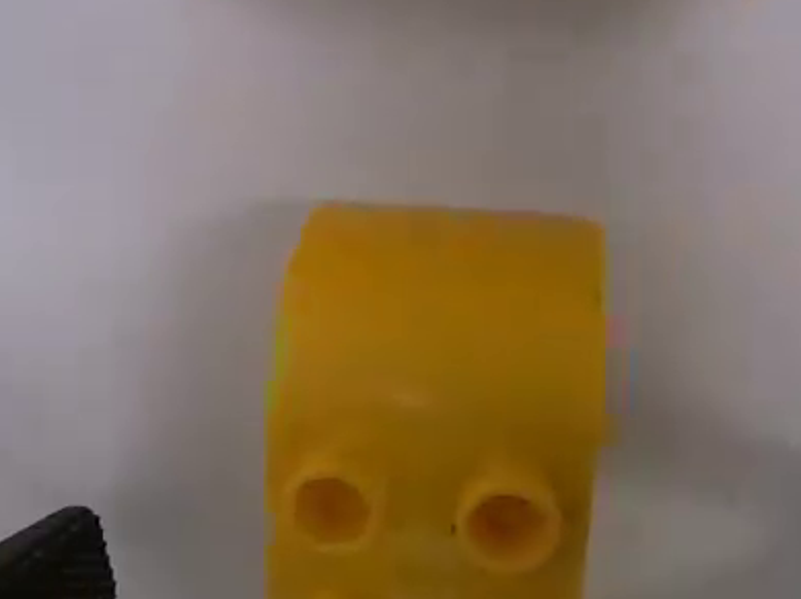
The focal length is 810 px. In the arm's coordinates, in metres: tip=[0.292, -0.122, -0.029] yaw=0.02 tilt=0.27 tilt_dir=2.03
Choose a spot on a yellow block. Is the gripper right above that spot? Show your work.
Yellow block: pixel (439, 404)
Spot straight below the gripper: (495, 548)
Gap right in the picture ≈ -0.003 m
Gap up in the picture ≈ 0.026 m
Picture right, in the arm's axes = (cos(yaw), sin(yaw)) = (cos(0.02), sin(0.02)) = (1.000, 0.020)
Picture up, in the arm's axes = (-sin(yaw), cos(yaw)) = (-0.020, 1.000)
Move = gap right · picture right + gap up · picture up = -0.003 · (1.000, 0.020) + 0.026 · (-0.020, 1.000) = (-0.004, 0.026) m
Target = tip + move = (0.292, -0.122) + (-0.004, 0.026) = (0.288, -0.096) m
Distance to move = √((-0.004)² + 0.026²) = 0.026 m
Lined up (within 0.02 m)? 0.026 ≥ 0.02, so no
